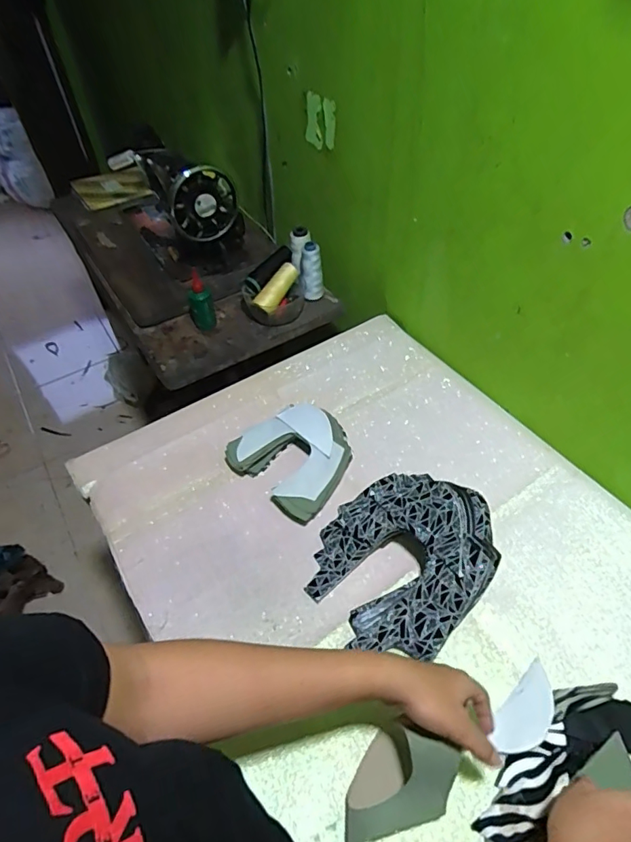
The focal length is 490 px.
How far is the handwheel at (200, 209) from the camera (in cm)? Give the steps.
Edges: (203, 165), (203, 243)
Real size ≈ 15.1 cm
Size in pixels = 243 - 165 = 78 px
Distance = focal length × real size / size in pixels = 490 × 15.1 / 78 = 94.9 cm
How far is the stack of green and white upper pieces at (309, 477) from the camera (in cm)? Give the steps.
Edges: (233, 439), (320, 511)
Real size ≈ 16.4 cm
Size in pixels = √((320 - 233)² + (511 - 439)²) = 113 px
Distance = focal length × real size / size in pixels = 490 × 16.4 / 113 = 71.1 cm
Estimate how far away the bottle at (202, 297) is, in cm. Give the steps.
Edges: (193, 270), (207, 332)
Real size ≈ 12.1 cm
Size in pixels = √((207 - 193)² + (332 - 270)²) = 64 px
Distance = focal length × real size / size in pixels = 490 × 12.1 / 64 = 92.6 cm
